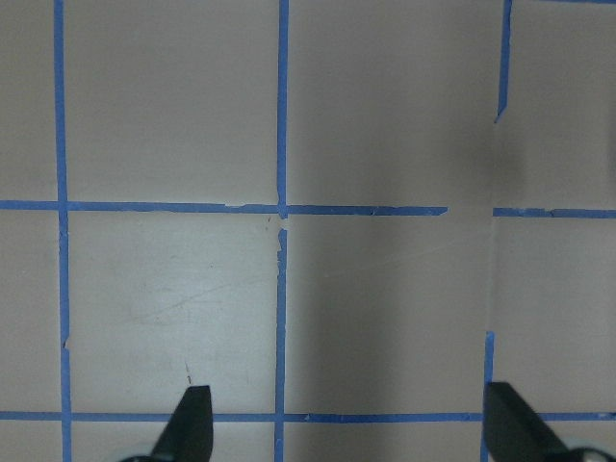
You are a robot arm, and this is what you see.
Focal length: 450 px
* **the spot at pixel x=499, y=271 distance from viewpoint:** 50.6 cm.
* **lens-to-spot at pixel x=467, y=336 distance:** 51.1 cm.
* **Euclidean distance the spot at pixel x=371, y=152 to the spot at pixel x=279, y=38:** 15.7 cm.
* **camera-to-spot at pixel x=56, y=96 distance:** 47.6 cm.
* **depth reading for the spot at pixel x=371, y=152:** 49.2 cm.
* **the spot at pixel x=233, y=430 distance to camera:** 51.0 cm.
